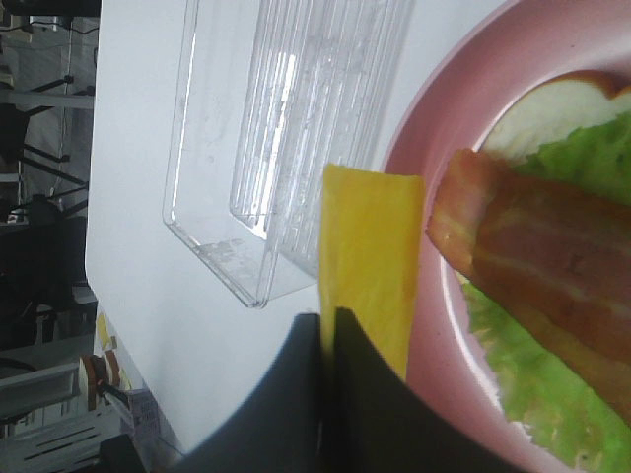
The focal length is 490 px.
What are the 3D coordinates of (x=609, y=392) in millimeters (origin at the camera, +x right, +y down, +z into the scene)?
(90, 53, 152)

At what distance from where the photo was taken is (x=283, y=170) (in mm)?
319

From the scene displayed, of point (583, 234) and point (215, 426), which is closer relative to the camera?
point (583, 234)

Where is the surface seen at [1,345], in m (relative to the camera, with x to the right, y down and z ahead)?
(-1.706, 0.691, 2.701)

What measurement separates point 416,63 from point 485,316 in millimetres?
126

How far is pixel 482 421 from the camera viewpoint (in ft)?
0.685

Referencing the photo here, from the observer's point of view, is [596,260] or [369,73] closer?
[596,260]

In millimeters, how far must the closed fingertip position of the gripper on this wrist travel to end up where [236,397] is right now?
296

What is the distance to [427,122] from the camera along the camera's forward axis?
20.8cm

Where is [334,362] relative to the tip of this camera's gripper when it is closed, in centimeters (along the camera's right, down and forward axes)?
(0.3, -0.4, -2.5)

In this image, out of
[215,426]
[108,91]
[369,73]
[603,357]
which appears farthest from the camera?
[108,91]

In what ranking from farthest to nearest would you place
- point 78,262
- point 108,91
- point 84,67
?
point 84,67
point 78,262
point 108,91

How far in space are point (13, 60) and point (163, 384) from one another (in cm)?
384.7

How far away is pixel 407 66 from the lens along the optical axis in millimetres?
246

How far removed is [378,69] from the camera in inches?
10.19

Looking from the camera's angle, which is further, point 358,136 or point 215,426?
point 215,426

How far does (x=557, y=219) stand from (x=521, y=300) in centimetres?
3.1

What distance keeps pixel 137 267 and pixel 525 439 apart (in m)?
0.438

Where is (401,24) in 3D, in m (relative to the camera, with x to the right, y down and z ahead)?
(0.043, -0.097, 0.247)

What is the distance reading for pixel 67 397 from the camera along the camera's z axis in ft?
4.868

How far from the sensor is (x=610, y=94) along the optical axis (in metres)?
0.158

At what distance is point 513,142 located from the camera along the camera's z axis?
183mm

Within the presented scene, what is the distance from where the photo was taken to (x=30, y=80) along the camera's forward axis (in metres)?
3.566

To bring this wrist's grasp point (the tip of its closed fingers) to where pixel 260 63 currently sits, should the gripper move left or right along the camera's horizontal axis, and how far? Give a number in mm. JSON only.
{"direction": "left", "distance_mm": 38}

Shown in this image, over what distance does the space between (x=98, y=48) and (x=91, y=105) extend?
1729mm

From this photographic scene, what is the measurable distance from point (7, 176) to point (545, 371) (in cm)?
410.0

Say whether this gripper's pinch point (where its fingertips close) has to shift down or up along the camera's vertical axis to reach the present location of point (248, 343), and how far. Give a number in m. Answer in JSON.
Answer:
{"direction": "down", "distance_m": 0.063}
